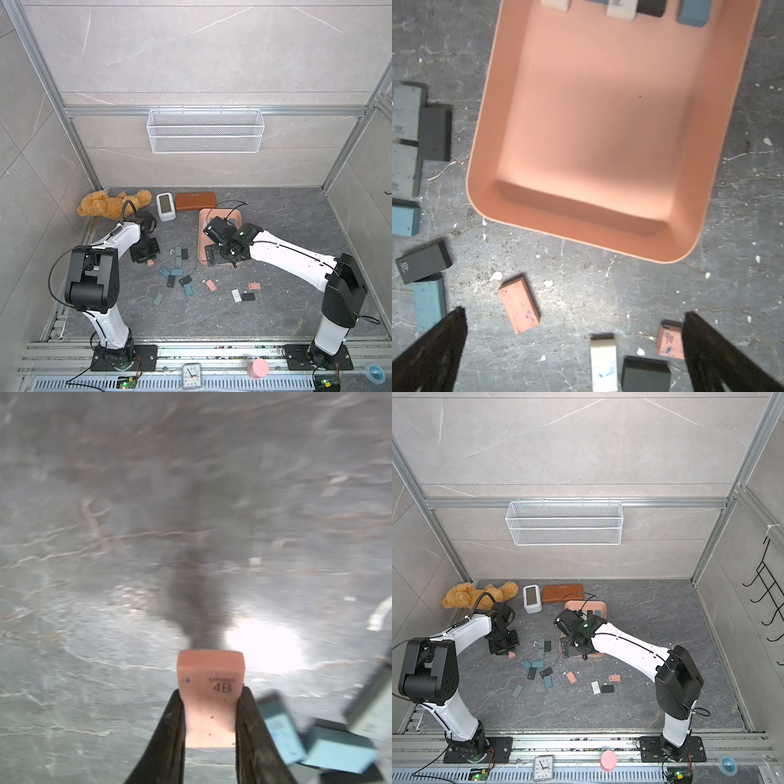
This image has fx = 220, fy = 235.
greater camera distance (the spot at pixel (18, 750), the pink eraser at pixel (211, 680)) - The spot at pixel (18, 750).
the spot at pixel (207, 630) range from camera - 4in.
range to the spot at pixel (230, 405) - 3in.
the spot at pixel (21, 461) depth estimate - 3in.
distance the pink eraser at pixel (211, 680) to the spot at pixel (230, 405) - 4in.
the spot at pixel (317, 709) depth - 5in.
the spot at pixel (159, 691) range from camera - 5in.
